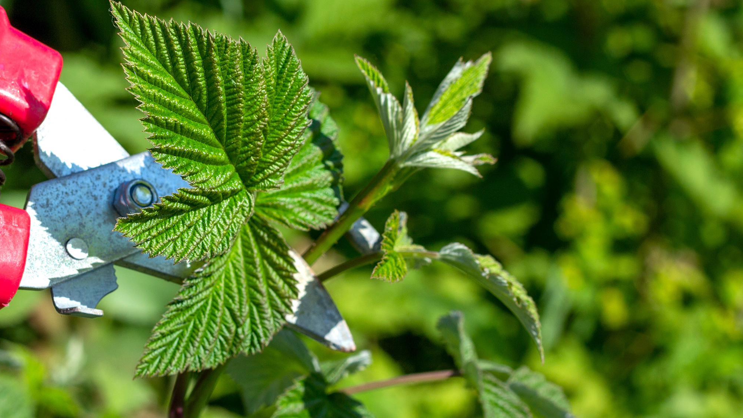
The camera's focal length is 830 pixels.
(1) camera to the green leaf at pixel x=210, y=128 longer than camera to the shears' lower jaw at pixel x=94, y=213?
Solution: no
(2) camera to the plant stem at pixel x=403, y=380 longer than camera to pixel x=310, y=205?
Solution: yes
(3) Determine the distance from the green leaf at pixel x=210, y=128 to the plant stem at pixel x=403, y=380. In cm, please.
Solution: ~10.2 cm
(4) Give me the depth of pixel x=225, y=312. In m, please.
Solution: ~0.187 m
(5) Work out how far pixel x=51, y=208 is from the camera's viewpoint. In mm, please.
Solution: ~211 mm
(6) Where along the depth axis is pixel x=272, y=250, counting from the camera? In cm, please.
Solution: ~19.3 cm
